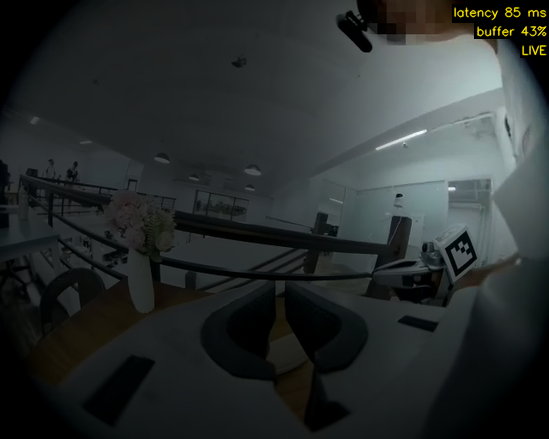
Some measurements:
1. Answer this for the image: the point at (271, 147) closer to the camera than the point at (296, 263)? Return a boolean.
False
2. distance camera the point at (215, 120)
2.8 m.
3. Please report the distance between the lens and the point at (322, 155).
2.2 m.
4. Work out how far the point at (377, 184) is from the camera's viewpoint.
2.7 m.
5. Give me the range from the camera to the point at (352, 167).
3.3 m.
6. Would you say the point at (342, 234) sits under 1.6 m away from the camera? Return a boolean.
False
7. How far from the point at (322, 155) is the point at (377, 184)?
1.8 m.
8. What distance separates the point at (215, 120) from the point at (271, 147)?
1.8 m.
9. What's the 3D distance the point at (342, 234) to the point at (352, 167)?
1.9 m.
